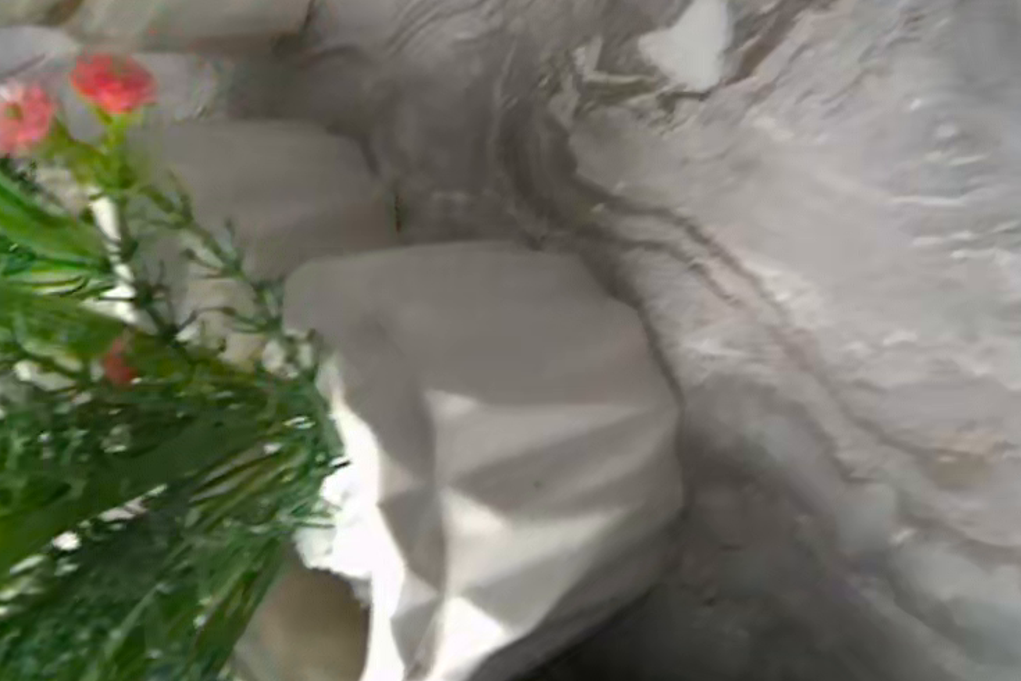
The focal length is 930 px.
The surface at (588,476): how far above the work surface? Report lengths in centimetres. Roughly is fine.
Its height is 3cm.
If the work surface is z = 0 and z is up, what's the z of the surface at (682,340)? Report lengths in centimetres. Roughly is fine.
It's 0cm up.
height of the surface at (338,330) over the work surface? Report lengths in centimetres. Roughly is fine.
Its height is 7cm.
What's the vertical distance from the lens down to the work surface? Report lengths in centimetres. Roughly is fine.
The camera is at 17cm.
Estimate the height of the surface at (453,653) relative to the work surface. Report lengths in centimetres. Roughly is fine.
Its height is 6cm.
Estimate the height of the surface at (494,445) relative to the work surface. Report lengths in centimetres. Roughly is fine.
It's 5cm up.
